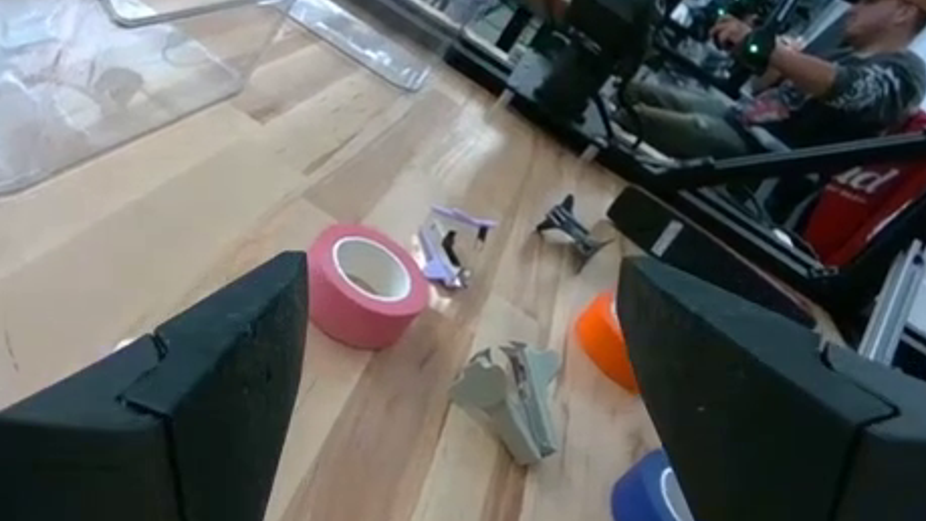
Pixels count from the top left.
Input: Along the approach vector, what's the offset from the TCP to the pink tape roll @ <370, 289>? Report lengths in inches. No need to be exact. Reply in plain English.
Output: 7 inches forward.
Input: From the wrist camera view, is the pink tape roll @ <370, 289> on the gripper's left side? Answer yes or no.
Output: yes
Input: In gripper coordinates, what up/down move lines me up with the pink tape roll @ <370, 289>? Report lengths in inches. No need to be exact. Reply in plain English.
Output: The gripper should go 4 inches down.
